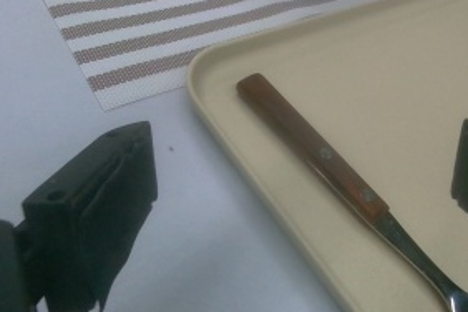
### Ignore everything else; how wide is the dark wooden handle at [258, 92]? (Unit: centimetres)
1.4

### Give an estimate of the overall length of the dark wooden handle at [258, 92]. (Unit: centimetres)
9.7

### Please tell me the depth of the dark wooden handle at [258, 92] as seen from the camera. (Unit: centimetres)
19.2

